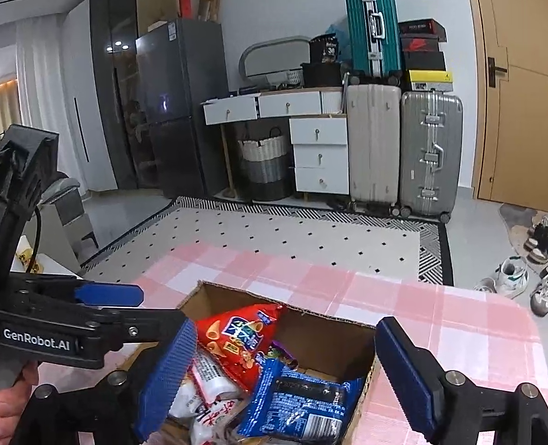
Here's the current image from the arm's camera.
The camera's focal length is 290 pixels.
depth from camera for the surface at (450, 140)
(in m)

1.45 m.

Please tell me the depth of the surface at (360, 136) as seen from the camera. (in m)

1.74 m.

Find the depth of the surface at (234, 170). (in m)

2.55 m.

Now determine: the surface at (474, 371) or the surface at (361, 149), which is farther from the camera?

The surface at (361, 149).

